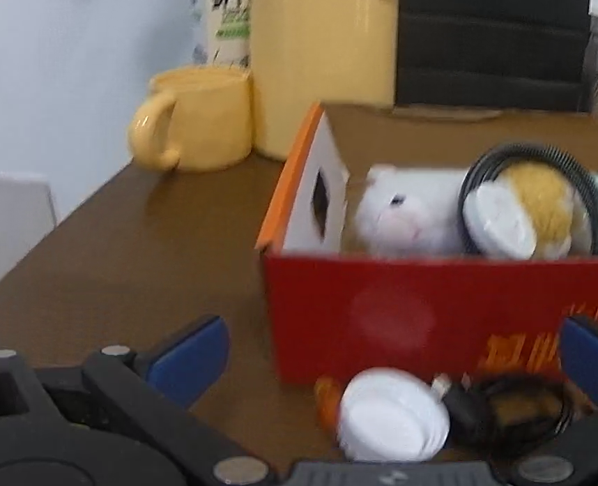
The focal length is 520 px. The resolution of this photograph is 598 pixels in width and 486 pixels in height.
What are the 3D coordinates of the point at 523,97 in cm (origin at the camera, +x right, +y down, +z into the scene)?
(24.9, -16.3, 52.9)

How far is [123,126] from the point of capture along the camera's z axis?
775mm

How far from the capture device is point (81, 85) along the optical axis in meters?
0.756

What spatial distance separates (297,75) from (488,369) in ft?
1.017

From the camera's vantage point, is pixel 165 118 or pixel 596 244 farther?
pixel 165 118

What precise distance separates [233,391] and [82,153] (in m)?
0.708

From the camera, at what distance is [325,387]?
0.699 feet

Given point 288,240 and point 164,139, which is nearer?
point 288,240

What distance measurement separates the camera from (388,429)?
6.89 inches

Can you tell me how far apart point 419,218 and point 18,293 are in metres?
0.245

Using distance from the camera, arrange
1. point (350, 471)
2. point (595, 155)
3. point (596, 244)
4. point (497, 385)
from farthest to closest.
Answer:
1. point (595, 155)
2. point (596, 244)
3. point (497, 385)
4. point (350, 471)

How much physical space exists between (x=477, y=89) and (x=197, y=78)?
1.000 ft

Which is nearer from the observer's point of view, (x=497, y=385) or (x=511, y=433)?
(x=511, y=433)

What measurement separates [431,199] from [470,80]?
34.6 cm

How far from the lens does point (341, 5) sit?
0.399 m

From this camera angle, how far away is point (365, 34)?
41.7 centimetres

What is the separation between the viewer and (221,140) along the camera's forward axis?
1.481ft

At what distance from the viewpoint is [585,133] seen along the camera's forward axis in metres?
0.363

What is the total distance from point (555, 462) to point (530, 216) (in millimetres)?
202

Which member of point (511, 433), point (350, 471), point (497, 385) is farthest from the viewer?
point (497, 385)

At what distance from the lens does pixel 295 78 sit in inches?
17.04

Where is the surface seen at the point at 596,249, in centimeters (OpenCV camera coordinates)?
(15.1, 0.6, 23.5)

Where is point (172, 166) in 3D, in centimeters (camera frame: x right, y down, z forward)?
(-11.3, -6.5, 44.9)
